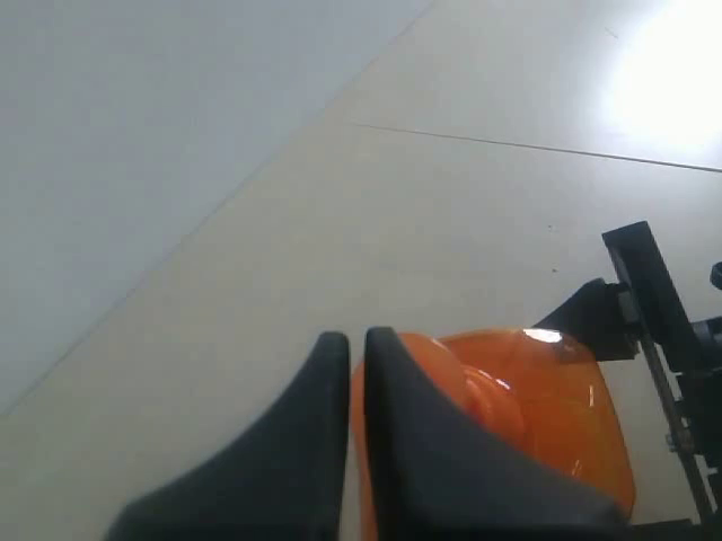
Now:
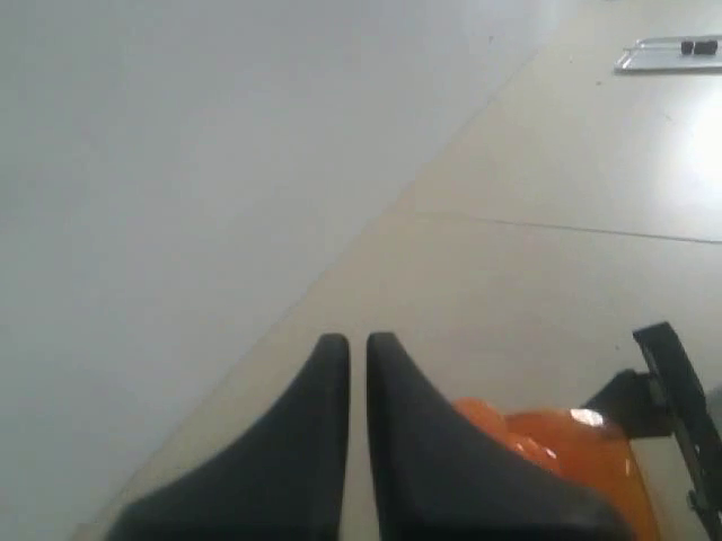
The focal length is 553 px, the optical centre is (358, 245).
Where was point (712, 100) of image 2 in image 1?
[656, 19]
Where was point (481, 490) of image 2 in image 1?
on the gripper
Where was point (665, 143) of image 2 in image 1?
[608, 60]
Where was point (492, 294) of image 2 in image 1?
[426, 213]
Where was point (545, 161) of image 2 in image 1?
[485, 75]
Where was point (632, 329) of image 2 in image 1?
[572, 249]
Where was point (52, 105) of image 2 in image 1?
out of view
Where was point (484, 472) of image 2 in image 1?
on the gripper
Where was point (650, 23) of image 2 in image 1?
out of view
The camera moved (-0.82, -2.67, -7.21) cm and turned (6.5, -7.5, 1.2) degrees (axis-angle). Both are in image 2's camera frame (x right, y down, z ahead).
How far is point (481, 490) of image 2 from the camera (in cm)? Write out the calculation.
Same point in image 1: it moves with the camera, so can't triangulate
Estimated depth ≈ 6.0 cm
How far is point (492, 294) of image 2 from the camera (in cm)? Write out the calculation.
Same point in image 1: (426, 213)
Lens distortion: small
With the camera's turn undone = (426, 213) rotated by (-6.5, 7.5, -1.2) degrees = (501, 274)
Shift in y = 274 - 294 = -20 px
Pixels from centre = 274 - 245 = 29 px
Depth = (focal length · move down - pixels from centre · move ahead) / shift = (553 · (-2.67) - 29 · (-7.21)) / (-20) = (-1476.51 - (-209.09)) / (-20) = -1267.42 / (-20) = 63.4 cm
